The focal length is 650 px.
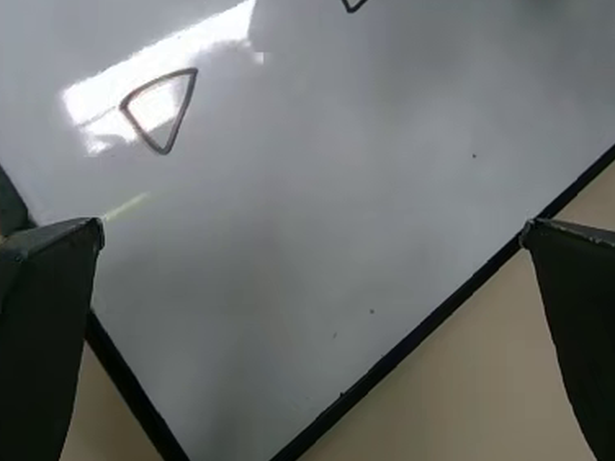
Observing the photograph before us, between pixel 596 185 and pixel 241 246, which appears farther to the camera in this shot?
pixel 596 185

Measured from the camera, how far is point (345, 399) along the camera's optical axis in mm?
181

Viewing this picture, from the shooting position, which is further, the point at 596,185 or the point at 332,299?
the point at 596,185

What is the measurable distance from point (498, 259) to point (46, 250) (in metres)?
0.17

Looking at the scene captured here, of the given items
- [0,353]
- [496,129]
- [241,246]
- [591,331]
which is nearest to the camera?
[0,353]

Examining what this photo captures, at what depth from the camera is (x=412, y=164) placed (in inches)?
7.99

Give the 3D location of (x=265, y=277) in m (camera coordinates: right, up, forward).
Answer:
(-0.011, -0.012, 0.173)

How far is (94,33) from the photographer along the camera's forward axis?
0.15 metres

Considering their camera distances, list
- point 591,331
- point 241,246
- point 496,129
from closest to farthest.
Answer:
point 591,331 < point 241,246 < point 496,129

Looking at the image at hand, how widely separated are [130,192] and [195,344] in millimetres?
41

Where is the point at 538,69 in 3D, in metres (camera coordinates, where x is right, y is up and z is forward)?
(0.084, 0.059, 0.239)

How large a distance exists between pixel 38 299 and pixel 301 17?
5.24 inches

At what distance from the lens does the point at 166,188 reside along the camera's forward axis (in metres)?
0.16

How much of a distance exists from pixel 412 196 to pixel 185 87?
7.9 cm

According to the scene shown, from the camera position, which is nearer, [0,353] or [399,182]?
[0,353]

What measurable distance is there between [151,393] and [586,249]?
0.342 ft

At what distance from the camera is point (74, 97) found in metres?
0.15

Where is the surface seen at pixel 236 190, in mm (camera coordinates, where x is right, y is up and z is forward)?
(-19, 11, 170)

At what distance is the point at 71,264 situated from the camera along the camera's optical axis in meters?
0.09

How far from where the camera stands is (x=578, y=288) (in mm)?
93

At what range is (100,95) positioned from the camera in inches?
6.06

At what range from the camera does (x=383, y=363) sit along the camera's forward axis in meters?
0.19
